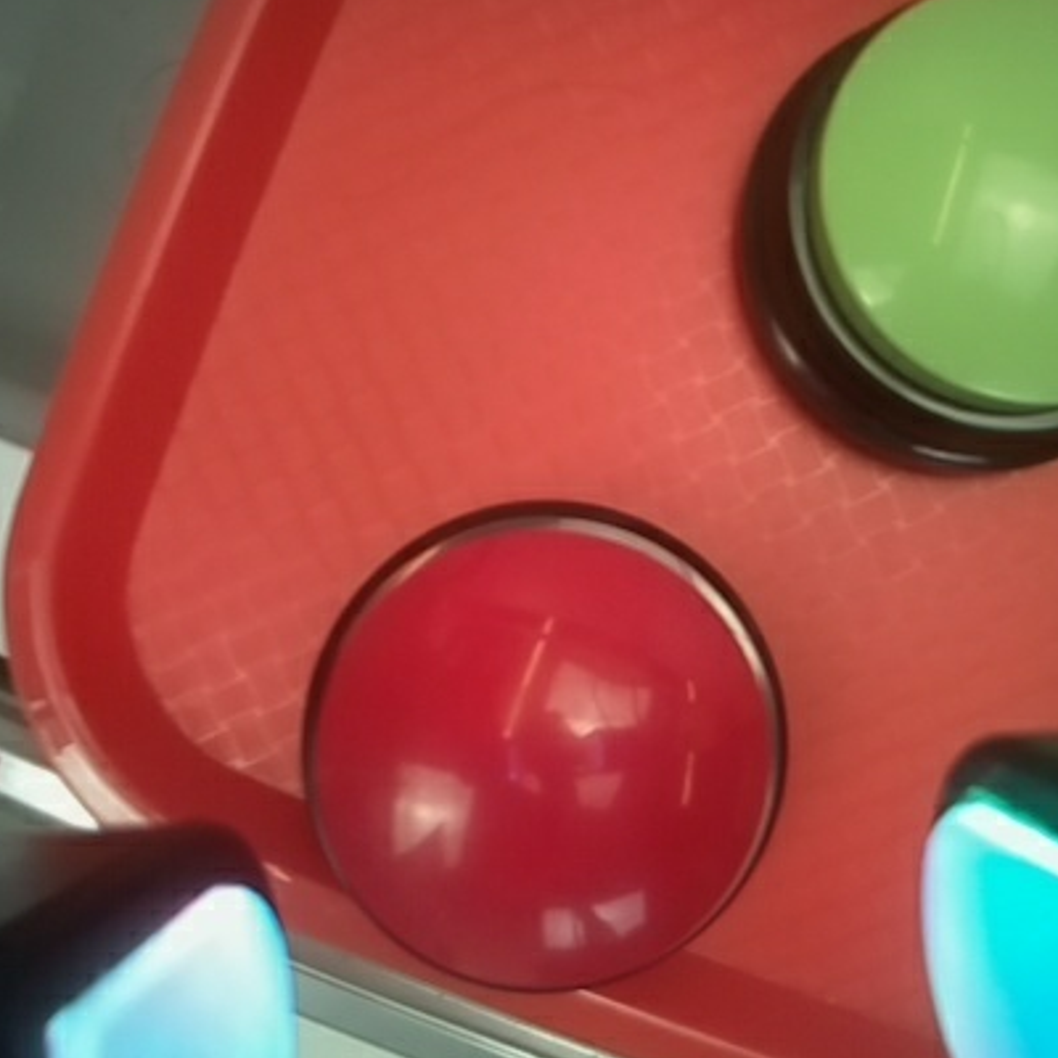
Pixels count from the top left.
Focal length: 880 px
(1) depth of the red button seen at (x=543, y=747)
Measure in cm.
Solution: 12.9 cm.
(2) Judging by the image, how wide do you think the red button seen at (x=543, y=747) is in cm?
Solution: 7.4 cm.
